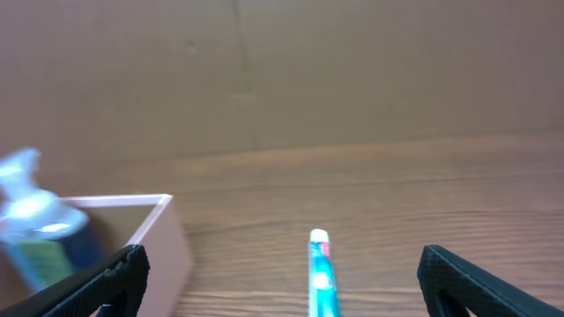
Operator: Bucketing x into two bins where bin 0 is the left half, which does the part of the box at (x=134, y=219) fall in, column 1 or column 0?
(1) column 1
(2) column 0
Robot: 2
Operator: If this photo were mirrored left to right, would the part of the box at (x=134, y=219) end up on the left half?
(1) yes
(2) no
Robot: 2
